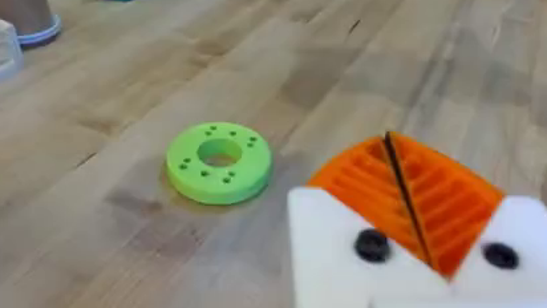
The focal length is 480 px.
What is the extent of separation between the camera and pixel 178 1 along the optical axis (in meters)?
0.678

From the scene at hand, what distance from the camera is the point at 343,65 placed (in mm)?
574

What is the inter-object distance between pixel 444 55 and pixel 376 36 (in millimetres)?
90

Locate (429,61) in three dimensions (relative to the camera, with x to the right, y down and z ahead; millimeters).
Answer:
(193, -115, 598)

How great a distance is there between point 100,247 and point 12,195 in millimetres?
93

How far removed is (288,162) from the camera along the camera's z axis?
1.422 feet

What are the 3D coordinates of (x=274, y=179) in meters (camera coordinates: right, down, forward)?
(0.001, 0.022, 0.415)

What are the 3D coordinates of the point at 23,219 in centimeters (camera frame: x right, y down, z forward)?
(-18.7, 4.9, 36.0)

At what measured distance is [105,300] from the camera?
316 millimetres

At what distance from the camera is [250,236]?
36.5 centimetres

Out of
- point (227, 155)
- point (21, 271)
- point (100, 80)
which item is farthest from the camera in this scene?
point (100, 80)

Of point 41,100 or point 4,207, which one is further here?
point 41,100

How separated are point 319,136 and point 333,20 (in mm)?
269

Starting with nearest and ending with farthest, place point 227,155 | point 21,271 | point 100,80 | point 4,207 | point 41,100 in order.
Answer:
point 21,271
point 4,207
point 227,155
point 41,100
point 100,80

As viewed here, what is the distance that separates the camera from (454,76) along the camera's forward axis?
1.881 ft

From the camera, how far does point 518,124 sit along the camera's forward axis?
0.506 m

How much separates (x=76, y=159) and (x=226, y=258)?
6.56 inches

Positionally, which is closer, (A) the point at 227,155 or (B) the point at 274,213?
(B) the point at 274,213

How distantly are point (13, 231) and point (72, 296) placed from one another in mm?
78

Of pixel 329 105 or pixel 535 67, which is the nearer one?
pixel 329 105

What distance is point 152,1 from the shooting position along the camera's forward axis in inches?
26.44

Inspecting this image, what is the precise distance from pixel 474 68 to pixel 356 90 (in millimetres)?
168

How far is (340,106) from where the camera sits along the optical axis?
0.506 meters
